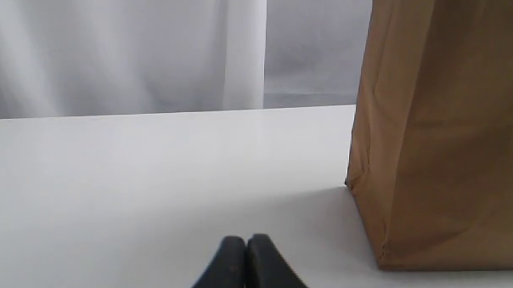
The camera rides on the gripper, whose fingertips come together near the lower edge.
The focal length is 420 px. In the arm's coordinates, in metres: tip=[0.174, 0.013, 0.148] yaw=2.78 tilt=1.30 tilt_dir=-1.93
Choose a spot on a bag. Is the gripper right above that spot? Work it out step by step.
Bag: pixel (435, 130)
Spot straight below the gripper: below the image
Error right in the image ≈ 0.130 m
Error up in the image ≈ 0.172 m
Image right, in the arm's axes = (cos(yaw), sin(yaw)) = (cos(2.78), sin(2.78)) = (-0.935, 0.354)
Image up, in the arm's axes = (-sin(yaw), cos(yaw)) = (-0.354, -0.935)
Move = error right · image right + error up · image up = 0.130 · (-0.935, 0.354) + 0.172 · (-0.354, -0.935) = (-0.182, -0.115) m
Goal = tip + move = (0.174, 0.013) + (-0.182, -0.115) = (-0.008, -0.102) m
Distance to move = √((-0.182)² + (-0.115)²) = 0.215 m
Lined up (within 0.02 m)? 0.215 ≥ 0.02, so no
